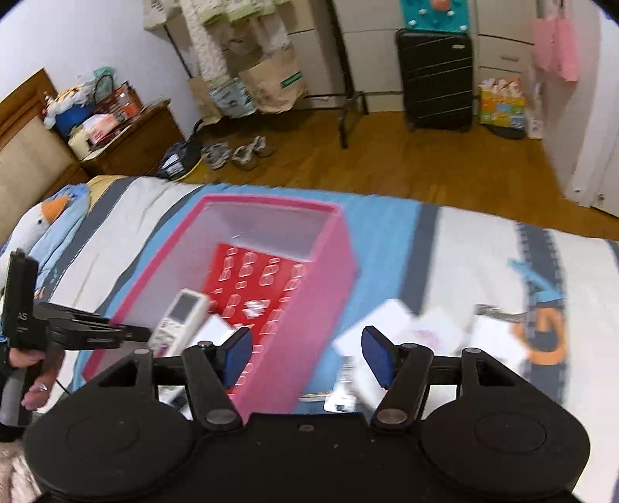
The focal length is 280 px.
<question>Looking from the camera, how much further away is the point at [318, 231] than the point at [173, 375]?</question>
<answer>239mm</answer>
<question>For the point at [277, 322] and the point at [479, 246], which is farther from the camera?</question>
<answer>the point at [479, 246]</answer>
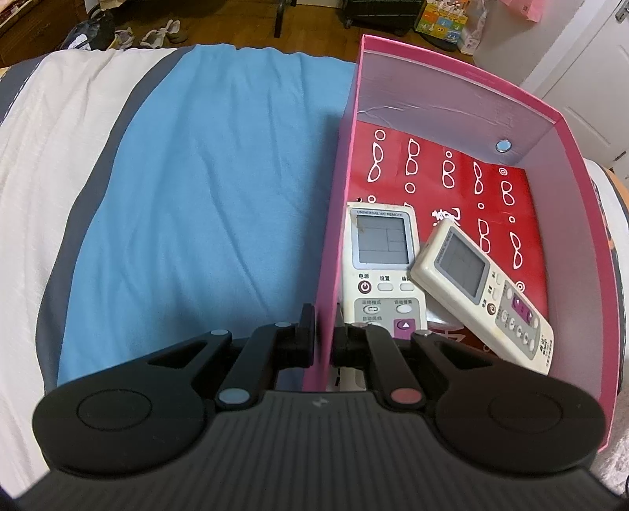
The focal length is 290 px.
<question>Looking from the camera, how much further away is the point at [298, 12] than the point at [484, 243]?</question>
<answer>886mm</answer>
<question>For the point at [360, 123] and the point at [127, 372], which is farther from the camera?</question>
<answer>the point at [360, 123]</answer>
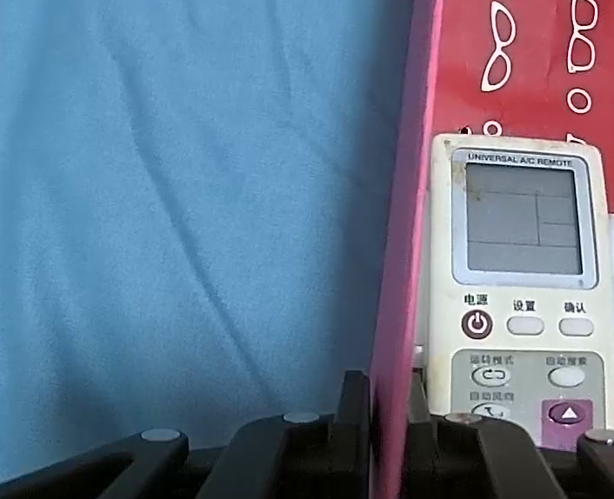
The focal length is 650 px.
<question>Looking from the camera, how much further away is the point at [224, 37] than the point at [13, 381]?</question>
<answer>49mm</answer>
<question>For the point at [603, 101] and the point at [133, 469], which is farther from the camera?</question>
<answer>the point at [603, 101]</answer>
